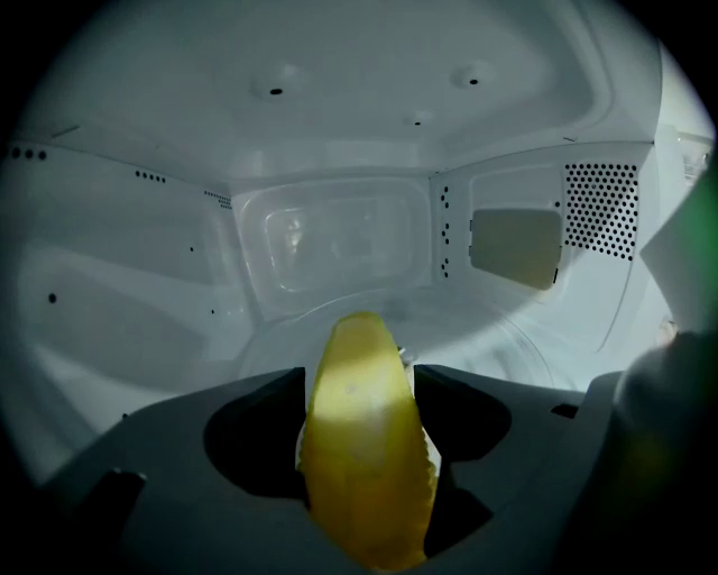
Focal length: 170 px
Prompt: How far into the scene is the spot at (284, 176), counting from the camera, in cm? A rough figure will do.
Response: 16 centimeters

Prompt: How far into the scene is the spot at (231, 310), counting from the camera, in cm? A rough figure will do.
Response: 15 centimeters

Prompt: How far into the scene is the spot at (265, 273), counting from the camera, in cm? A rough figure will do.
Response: 19 centimeters

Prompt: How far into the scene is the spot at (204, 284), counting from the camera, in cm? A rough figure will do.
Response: 12 centimeters

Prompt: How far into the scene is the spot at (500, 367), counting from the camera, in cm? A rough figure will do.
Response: 11 centimeters

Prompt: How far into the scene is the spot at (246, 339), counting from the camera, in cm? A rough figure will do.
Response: 16 centimeters

